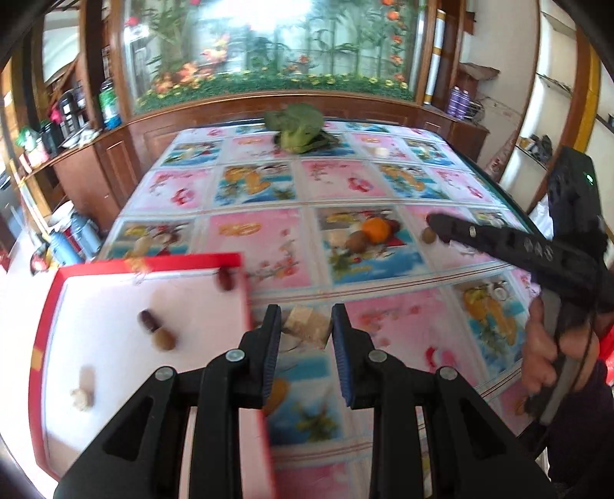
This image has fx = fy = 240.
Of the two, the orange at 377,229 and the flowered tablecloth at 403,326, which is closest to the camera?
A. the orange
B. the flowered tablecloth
B
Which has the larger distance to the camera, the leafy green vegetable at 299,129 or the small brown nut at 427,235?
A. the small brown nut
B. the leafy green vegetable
B
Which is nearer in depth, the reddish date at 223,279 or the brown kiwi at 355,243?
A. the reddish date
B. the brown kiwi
A
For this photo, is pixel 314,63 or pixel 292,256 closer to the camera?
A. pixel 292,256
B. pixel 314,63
A
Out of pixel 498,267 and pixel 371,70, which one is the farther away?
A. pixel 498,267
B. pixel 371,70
B
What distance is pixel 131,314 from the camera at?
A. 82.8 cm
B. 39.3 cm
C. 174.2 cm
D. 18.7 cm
D
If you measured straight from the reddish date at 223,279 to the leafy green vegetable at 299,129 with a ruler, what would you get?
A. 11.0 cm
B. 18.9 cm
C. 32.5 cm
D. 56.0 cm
C
